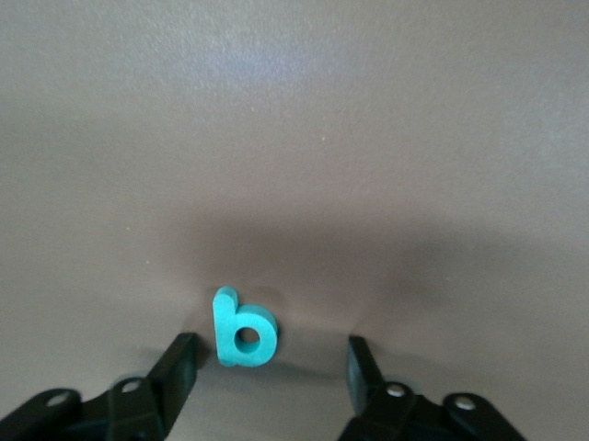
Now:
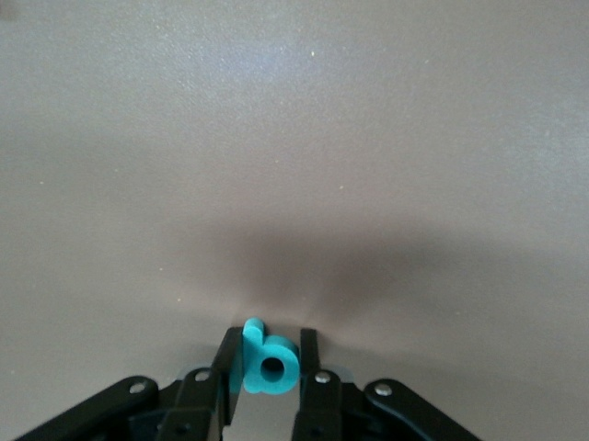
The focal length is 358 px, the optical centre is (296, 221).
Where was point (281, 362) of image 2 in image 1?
[256, 332]
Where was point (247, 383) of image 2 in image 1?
[220, 356]
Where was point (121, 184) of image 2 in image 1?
[80, 134]
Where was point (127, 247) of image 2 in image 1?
[89, 205]
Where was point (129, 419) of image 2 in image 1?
on the gripper
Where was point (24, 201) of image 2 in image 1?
out of view
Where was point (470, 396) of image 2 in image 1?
[459, 369]
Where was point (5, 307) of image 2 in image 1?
out of view
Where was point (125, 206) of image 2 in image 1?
[86, 159]
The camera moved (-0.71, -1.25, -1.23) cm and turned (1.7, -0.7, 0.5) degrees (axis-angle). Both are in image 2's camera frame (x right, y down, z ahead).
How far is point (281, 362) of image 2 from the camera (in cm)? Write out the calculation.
Same point in image 1: (256, 332)
Lens distortion: small
Corrected for the turn = (256, 332) rotated by (-1.7, 0.7, -0.5) degrees = (261, 344)
Disparity in x = 261 - 281 = -20 px
Pixels from centre = 261 - 296 = -35 px
Depth = (focal length * move right - pixels from centre * move ahead) / disparity = (358 * (-0.71) - (-35) * (-1.23)) / (-20) = (-254.18 - 43.05) / (-20) = -297.23 / (-20) = 14.9 cm
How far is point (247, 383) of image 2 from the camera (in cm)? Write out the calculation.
Same point in image 1: (220, 356)
Lens distortion: small
Corrected for the turn = (220, 356) rotated by (-1.7, 0.7, -0.5) degrees = (225, 369)
Disparity in x = 225 - 247 = -22 px
Pixels from centre = 225 - 296 = -71 px
Depth = (focal length * move right - pixels from centre * move ahead) / disparity = (358 * (-0.71) - (-71) * (-1.23)) / (-22) = (-254.18 - 87.33) / (-22) = -341.51 / (-22) = 15.5 cm
